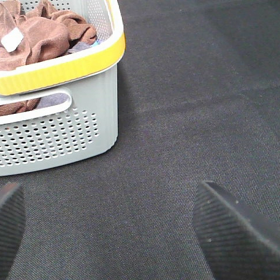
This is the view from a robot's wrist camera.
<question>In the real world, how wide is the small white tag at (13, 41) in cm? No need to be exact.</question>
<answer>I'd put it at 3 cm.</answer>
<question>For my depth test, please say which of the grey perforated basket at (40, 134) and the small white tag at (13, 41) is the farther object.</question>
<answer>It would be the small white tag.</answer>
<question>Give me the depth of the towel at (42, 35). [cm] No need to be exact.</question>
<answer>It's roughly 49 cm from the lens.</answer>
